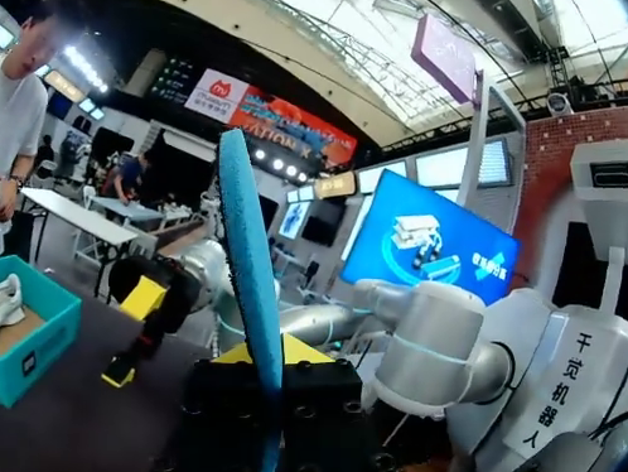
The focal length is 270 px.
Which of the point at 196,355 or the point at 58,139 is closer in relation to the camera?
the point at 196,355

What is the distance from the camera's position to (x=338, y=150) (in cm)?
635.3

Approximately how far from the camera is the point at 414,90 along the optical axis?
4.325m

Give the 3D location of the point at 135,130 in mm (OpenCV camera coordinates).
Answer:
(-4248, -2595, 5044)

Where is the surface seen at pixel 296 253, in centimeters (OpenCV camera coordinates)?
(-38.4, 38.7, 604.6)

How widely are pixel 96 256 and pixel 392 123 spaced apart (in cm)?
597.3

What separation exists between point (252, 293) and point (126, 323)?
979 millimetres

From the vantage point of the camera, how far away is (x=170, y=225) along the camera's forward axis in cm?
428.6

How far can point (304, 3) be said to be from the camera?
3.532 meters

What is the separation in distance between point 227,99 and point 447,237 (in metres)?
5.851

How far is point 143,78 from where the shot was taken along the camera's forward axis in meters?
4.563

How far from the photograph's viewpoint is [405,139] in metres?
5.660

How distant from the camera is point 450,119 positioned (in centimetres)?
429.3

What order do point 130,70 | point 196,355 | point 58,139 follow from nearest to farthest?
point 196,355
point 58,139
point 130,70

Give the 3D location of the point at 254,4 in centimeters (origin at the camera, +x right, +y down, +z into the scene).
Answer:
(-93.9, -439.2, 354.0)

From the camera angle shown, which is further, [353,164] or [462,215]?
[353,164]

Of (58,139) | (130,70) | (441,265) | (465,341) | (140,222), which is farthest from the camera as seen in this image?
(130,70)

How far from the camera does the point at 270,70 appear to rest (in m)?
5.075

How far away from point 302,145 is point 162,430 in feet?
20.540

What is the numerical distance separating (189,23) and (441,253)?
5984 mm

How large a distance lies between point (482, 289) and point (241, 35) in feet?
17.433

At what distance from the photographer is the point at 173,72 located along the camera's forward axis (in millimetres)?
4833

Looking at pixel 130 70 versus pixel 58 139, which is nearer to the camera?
pixel 58 139
